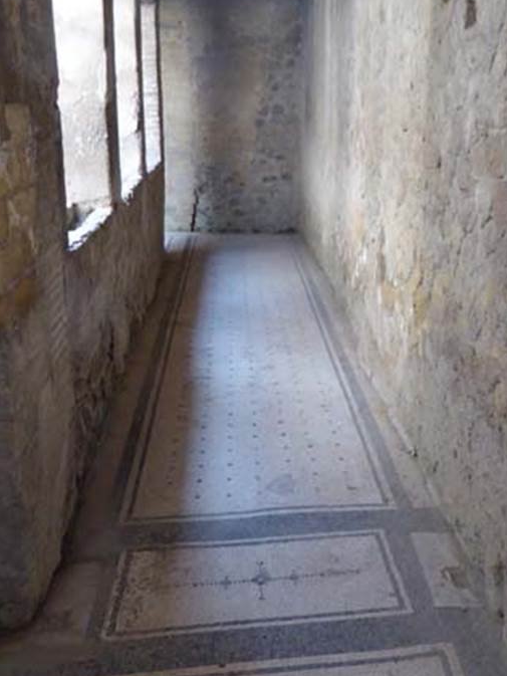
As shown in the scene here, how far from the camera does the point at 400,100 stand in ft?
9.90

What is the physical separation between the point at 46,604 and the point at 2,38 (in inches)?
63.9

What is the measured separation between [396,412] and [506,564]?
1.30 metres

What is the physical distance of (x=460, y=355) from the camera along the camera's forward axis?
2.27 metres

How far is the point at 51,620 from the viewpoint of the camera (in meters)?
2.13

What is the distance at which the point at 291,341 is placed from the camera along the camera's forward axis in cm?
438

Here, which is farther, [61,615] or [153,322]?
[153,322]

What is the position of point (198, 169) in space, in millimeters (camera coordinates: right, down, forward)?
(-629, -1934, 7821)

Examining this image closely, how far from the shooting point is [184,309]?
16.5 ft

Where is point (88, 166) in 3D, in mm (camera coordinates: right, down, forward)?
(-845, -887, 3558)

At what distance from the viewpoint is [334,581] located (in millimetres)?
2248

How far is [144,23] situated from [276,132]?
220 cm

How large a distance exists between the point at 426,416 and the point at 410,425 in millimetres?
257

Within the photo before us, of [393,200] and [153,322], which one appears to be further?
[153,322]

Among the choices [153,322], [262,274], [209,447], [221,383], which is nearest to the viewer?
[209,447]

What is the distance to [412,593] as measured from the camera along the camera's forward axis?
2.17 m

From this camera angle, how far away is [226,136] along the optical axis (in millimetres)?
7706

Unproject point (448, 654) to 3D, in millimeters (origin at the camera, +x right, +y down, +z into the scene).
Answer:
(541, 870, 1951)

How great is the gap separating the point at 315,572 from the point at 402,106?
197 centimetres

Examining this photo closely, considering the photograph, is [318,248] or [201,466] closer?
[201,466]

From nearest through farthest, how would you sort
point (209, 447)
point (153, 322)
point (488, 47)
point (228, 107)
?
point (488, 47), point (209, 447), point (153, 322), point (228, 107)

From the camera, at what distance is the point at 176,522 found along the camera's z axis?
8.45 feet

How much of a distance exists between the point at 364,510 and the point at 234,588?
0.61 metres
